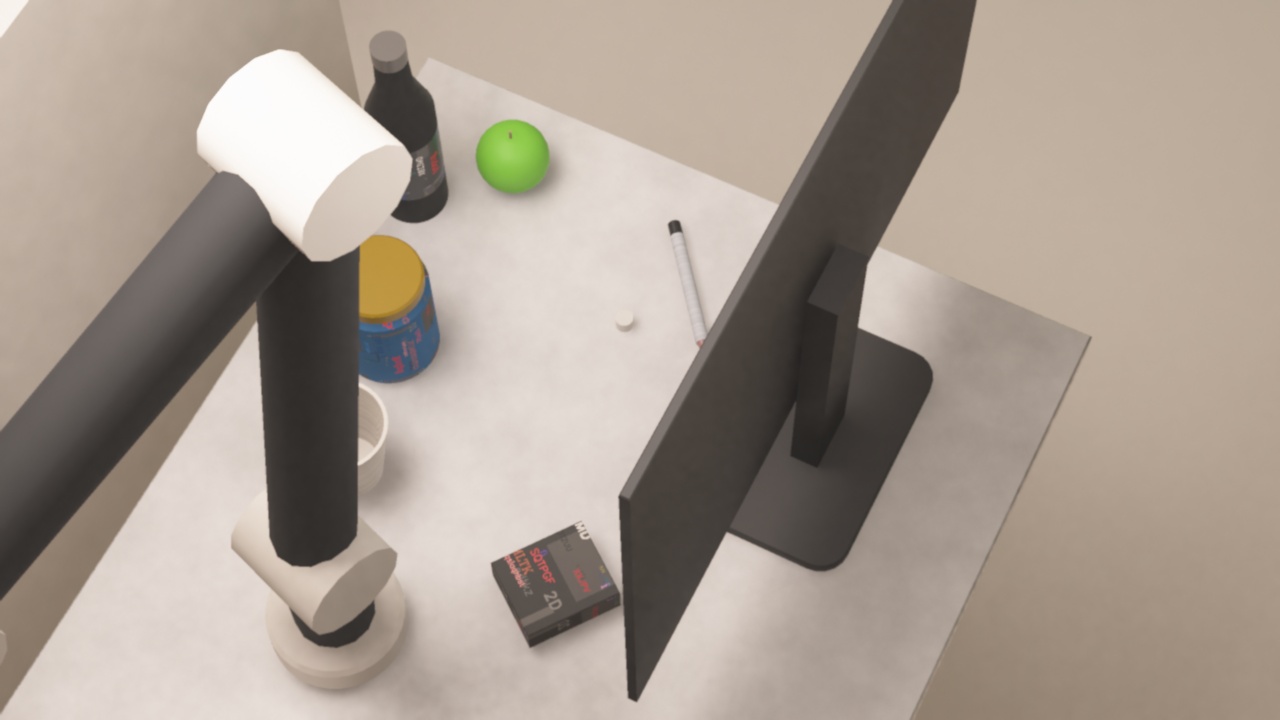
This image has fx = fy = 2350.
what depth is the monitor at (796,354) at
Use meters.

The monitor at (796,354) sits about 1.79 m away.

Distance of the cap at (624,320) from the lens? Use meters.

Close to 2.03 m.

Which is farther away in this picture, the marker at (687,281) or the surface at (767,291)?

The marker at (687,281) is deeper.

